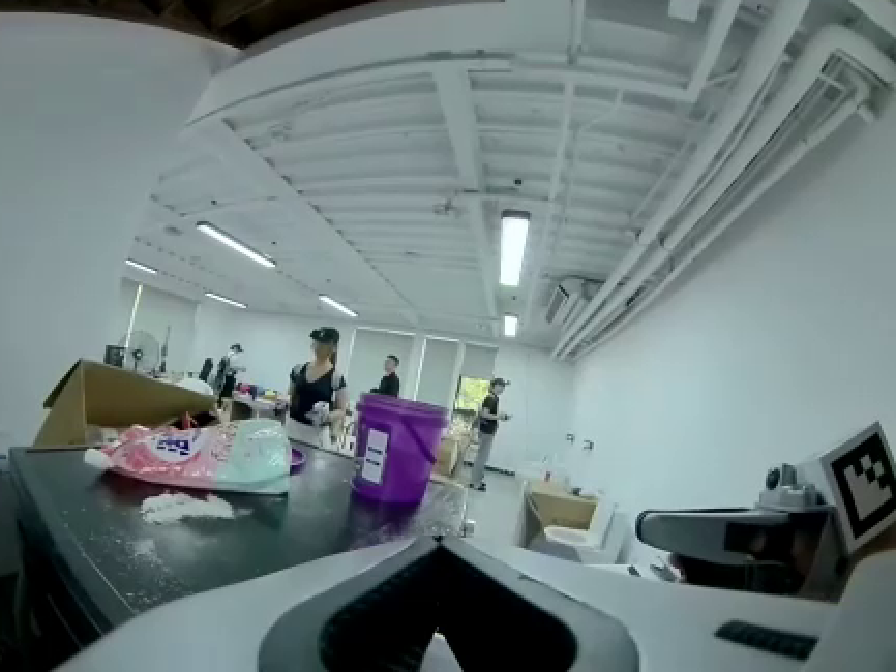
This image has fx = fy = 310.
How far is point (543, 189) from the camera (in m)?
1.956
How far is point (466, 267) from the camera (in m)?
3.585
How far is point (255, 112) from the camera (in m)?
1.517
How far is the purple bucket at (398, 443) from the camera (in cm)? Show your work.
True span ≈ 12.7 cm
Edges: (357, 443), (434, 458)
Span in the image = √((434 - 357)² + (458 - 443)²) = 78 px
Depth = focal length · true span / span in the image = 310 · 12.7 / 78 = 50.5 cm
